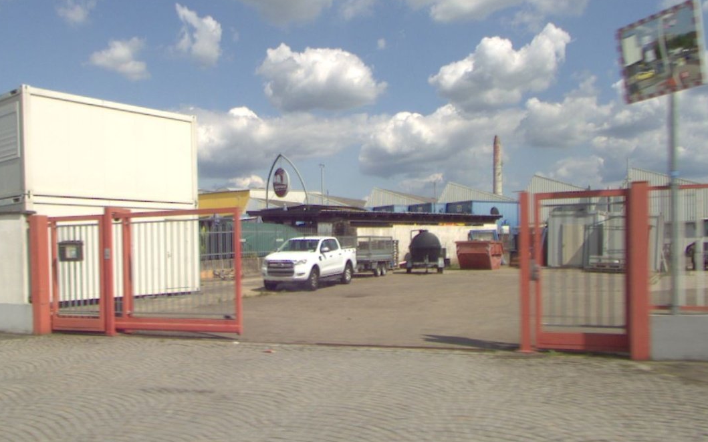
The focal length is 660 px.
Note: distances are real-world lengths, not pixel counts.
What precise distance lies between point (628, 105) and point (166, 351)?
270 inches

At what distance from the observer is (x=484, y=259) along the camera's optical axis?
35078 mm

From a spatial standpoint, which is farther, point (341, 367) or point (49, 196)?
point (49, 196)

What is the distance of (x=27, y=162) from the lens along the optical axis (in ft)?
53.3

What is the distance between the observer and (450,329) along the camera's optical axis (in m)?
11.6

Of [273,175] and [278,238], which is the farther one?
[273,175]

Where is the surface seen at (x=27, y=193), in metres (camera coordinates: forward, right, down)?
(16.19, -8.52, -0.73)

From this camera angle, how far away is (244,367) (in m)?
8.22

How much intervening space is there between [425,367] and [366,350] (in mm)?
1337

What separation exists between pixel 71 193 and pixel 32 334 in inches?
292

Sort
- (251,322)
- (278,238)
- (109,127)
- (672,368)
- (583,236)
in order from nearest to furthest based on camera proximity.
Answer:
1. (672,368)
2. (251,322)
3. (109,127)
4. (278,238)
5. (583,236)

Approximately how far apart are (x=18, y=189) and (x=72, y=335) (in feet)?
24.7

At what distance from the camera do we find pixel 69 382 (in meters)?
7.17

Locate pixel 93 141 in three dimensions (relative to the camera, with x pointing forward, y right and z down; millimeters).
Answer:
(17980, -7403, -2197)

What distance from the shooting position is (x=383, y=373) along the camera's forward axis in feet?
25.2

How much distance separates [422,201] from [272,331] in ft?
217

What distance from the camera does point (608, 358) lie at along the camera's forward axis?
8.62 metres

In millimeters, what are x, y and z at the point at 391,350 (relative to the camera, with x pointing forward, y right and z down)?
(9218, 499, 1742)

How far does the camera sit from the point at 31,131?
16.4m

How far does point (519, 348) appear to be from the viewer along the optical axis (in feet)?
29.6

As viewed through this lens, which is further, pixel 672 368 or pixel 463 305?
pixel 463 305

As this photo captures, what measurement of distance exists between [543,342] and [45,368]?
644 cm

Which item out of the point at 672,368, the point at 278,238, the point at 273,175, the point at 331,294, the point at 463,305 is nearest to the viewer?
the point at 672,368
